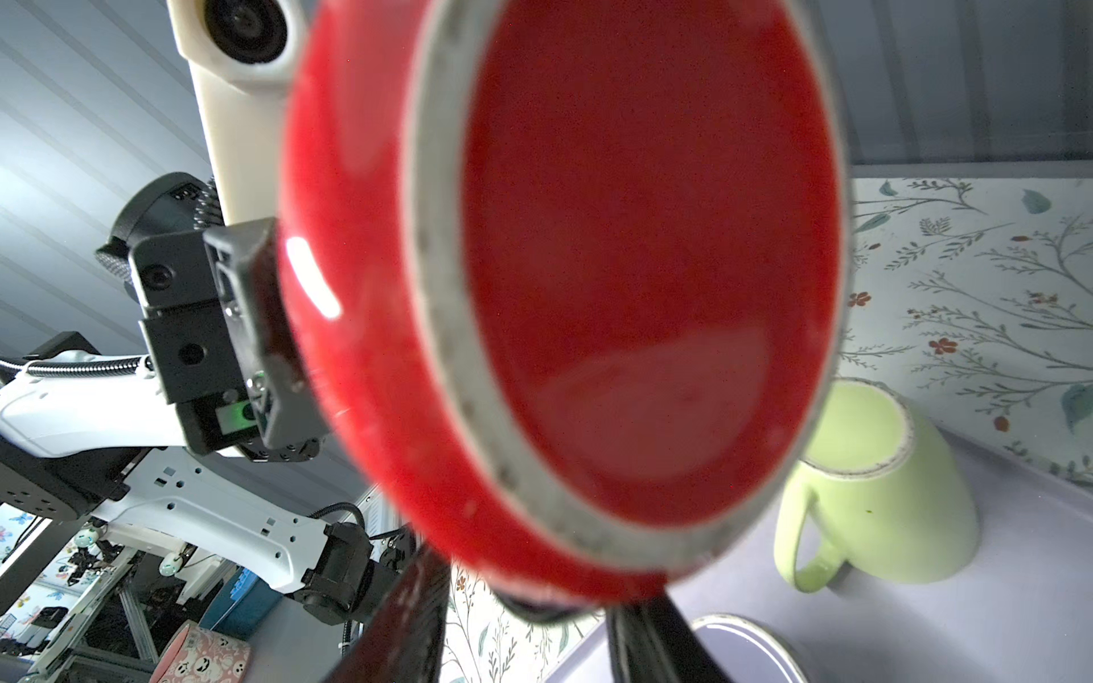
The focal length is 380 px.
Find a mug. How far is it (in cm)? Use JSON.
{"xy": [878, 487], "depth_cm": 18.6}
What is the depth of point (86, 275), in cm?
55.0
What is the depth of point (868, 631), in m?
0.226
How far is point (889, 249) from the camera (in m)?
0.358
